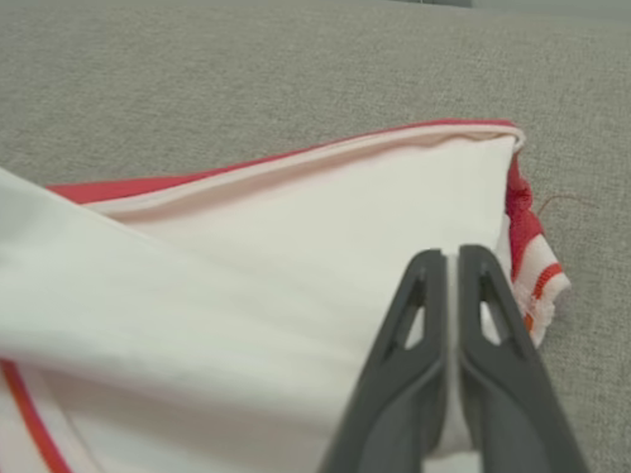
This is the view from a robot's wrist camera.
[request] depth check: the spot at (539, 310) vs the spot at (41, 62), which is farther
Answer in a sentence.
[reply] The spot at (41, 62) is farther.
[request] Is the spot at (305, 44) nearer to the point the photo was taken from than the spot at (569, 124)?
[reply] No.
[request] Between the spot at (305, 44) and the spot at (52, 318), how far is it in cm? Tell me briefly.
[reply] Just about 20.3 centimetres.
